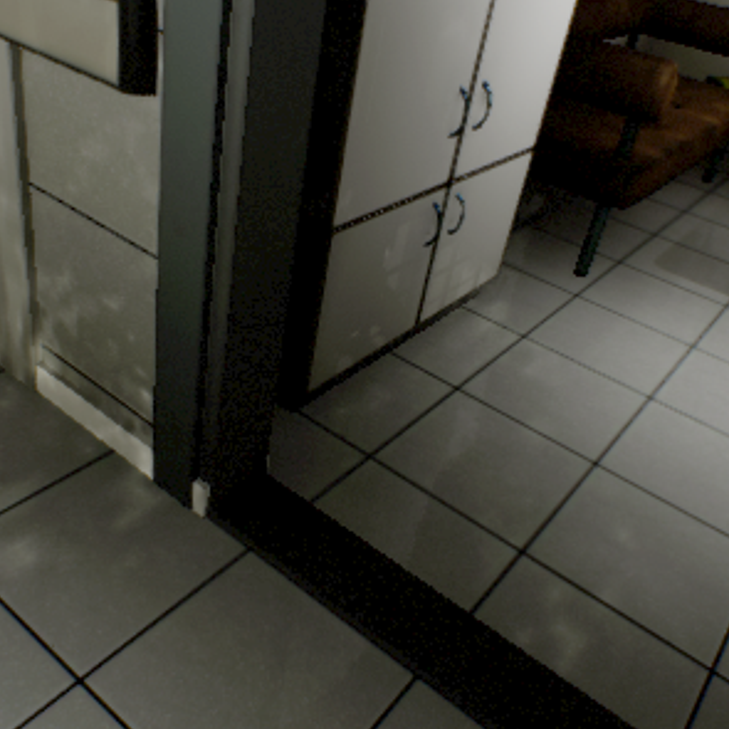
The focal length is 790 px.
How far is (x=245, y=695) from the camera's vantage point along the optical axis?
5.38 feet

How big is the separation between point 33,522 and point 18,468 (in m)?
0.20

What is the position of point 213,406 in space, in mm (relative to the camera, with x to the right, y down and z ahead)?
(-355, 96, 1836)

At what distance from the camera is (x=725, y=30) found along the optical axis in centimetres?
454

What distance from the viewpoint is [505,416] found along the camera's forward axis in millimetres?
2592

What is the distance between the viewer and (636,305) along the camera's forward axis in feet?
11.2

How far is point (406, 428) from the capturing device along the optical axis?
8.04ft

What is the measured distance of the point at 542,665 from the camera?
1795mm

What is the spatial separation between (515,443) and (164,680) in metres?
1.29

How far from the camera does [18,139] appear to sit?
1.87 metres

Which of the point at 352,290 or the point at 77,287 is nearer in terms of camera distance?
the point at 77,287

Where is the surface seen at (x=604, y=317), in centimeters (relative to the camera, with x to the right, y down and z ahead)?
(97, -20, 327)

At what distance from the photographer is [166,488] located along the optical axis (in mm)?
2055

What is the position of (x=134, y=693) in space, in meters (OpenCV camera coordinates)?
(-0.47, 0.66, 1.60)

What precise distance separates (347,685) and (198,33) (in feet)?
4.39

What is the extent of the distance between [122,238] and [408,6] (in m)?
0.87

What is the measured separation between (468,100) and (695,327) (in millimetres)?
1635

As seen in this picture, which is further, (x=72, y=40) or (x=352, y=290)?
(x=352, y=290)

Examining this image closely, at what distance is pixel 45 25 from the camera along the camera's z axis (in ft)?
5.26

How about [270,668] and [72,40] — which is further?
[270,668]

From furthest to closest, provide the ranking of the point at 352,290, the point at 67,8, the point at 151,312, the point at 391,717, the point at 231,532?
the point at 352,290 → the point at 231,532 → the point at 151,312 → the point at 391,717 → the point at 67,8

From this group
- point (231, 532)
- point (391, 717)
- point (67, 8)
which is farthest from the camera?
point (231, 532)

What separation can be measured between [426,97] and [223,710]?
5.14 feet
